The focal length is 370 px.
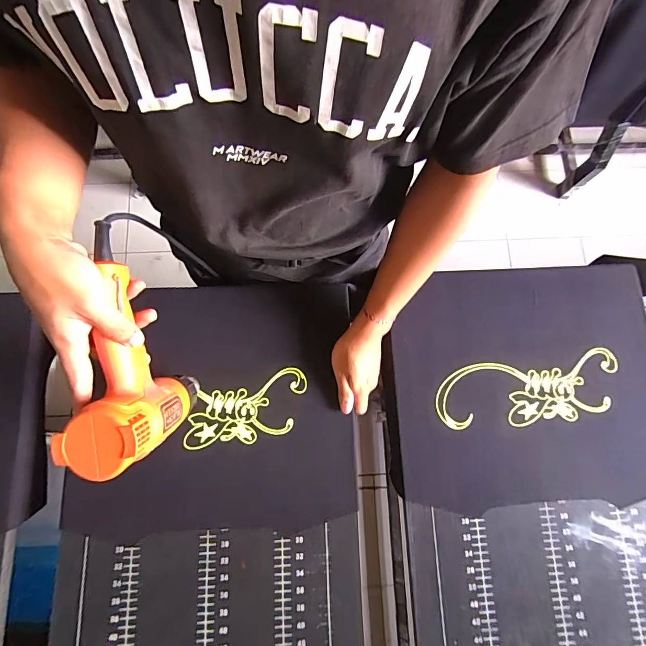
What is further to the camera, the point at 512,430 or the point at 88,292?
the point at 512,430

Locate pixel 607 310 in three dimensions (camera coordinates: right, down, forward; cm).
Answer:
(46.4, -2.1, 60.3)

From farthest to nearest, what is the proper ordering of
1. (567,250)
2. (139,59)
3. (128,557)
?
(567,250)
(128,557)
(139,59)

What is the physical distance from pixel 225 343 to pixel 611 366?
1.908ft

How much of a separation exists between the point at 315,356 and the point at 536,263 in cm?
157.9

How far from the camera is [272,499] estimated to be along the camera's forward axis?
20.44 inches

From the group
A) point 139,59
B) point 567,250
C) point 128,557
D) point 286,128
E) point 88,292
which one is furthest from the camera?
point 567,250

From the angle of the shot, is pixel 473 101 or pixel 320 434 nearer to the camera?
pixel 473 101

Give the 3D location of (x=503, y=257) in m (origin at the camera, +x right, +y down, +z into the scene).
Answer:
(0.784, -0.287, 1.598)

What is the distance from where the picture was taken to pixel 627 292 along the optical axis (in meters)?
0.600

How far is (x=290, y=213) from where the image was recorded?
37.4 centimetres

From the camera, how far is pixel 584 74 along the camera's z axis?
0.310 meters

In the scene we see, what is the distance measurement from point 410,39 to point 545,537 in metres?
0.607

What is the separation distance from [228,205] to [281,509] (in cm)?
40.3

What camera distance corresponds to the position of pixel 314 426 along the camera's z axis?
53.8 centimetres

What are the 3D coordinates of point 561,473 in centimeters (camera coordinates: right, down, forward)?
(33.9, 21.3, 53.0)

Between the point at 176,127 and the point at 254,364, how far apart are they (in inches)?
14.04

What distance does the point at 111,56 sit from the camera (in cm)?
22.5

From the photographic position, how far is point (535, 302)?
0.612 metres

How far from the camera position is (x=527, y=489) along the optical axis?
20.77 inches

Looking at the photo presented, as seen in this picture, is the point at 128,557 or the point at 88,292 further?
the point at 128,557

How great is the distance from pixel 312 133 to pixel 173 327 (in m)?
0.385

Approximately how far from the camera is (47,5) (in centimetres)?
20.5
